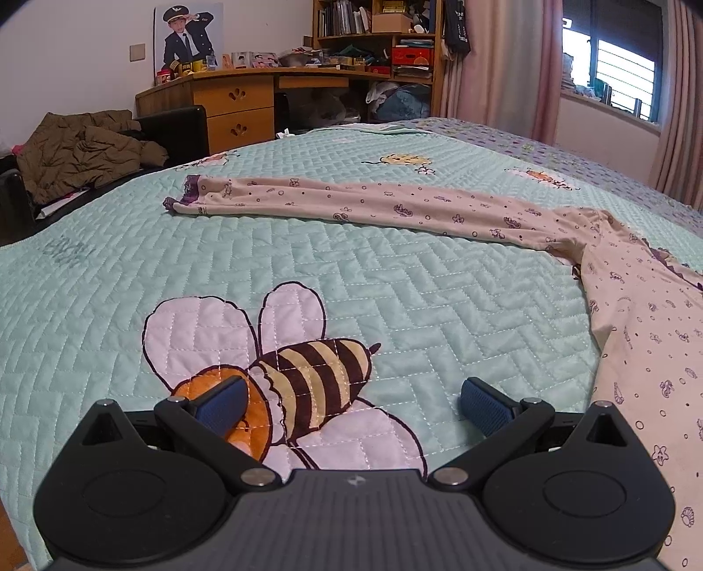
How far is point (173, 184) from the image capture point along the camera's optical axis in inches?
15.68

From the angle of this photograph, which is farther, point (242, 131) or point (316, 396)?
point (242, 131)

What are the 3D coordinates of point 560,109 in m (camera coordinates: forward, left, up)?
(1.727, -1.472, 1.407)

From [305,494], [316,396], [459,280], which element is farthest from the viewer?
[459,280]

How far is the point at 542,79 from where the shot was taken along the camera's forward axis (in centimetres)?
159.9

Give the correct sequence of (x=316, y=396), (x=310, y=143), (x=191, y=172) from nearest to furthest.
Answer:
(x=316, y=396) → (x=191, y=172) → (x=310, y=143)

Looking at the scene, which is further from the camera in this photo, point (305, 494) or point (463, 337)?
point (463, 337)

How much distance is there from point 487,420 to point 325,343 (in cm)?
9.3

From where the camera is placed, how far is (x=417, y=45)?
1.66 meters

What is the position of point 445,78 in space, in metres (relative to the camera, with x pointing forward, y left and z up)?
(1.842, -0.621, 1.572)

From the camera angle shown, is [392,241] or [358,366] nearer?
[358,366]

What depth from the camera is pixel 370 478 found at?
62 millimetres

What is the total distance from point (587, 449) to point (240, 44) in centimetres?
227.0

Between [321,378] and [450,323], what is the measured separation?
0.09 metres

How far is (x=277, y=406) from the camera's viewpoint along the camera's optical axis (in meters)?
0.14

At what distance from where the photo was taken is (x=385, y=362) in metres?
0.17

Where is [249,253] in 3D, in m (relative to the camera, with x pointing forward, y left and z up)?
(0.250, 0.085, 0.040)

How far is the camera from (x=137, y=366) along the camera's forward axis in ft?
0.48

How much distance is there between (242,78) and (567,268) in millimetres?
1403

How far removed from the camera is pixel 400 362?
0.17 meters

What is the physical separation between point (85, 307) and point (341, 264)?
20.1cm

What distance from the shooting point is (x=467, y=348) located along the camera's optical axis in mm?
177

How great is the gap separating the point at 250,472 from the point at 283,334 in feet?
0.39
